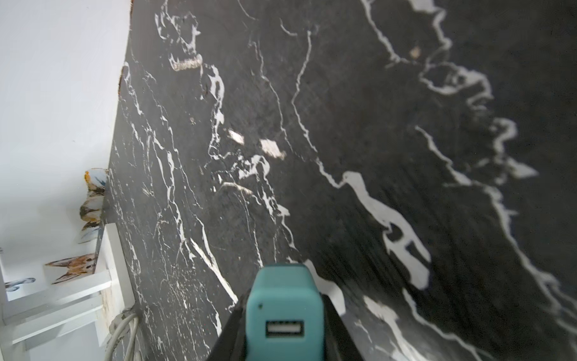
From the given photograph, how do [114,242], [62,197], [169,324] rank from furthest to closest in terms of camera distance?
[62,197]
[114,242]
[169,324]

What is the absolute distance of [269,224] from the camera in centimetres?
13.9

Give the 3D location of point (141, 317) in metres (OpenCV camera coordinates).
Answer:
(-0.247, 0.214, 0.353)

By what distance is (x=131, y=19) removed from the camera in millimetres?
270

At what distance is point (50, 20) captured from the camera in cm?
25.7

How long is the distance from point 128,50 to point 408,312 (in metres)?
0.39

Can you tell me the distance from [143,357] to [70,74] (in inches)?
17.14

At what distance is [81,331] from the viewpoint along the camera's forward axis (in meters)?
0.67

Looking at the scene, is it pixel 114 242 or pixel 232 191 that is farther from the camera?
pixel 114 242

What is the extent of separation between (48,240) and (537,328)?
2.683ft

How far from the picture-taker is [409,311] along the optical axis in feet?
0.29

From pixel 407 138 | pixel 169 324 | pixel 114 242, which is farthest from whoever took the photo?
pixel 114 242

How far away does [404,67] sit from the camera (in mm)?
84

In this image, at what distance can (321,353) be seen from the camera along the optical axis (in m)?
0.07

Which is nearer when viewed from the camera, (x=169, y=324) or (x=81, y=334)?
(x=169, y=324)

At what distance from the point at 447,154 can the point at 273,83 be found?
0.309 feet

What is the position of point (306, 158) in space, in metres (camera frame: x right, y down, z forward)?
(0.009, -0.011, 0.117)

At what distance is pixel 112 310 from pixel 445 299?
0.58 metres

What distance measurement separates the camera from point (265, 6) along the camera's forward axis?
0.13 m

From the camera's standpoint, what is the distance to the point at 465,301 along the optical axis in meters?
0.08

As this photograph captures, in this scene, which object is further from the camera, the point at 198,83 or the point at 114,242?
the point at 114,242

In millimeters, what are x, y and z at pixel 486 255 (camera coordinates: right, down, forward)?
(67, 24, 73)

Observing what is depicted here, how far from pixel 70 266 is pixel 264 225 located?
2.774 ft
